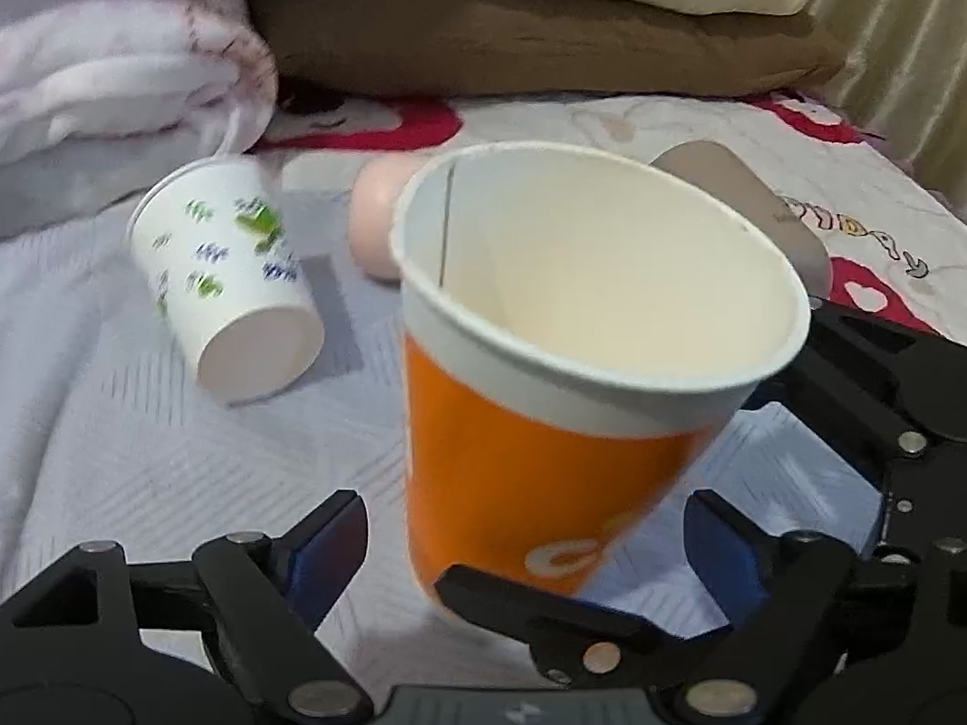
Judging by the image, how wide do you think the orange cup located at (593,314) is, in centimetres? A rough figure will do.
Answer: It's about 8 centimetres across.
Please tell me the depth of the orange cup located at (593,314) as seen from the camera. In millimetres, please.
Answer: Looks like 171 millimetres.
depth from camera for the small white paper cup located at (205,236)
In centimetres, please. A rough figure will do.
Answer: Roughly 23 centimetres from the viewpoint.
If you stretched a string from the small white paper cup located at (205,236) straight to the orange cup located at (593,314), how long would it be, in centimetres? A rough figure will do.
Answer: Close to 15 centimetres.
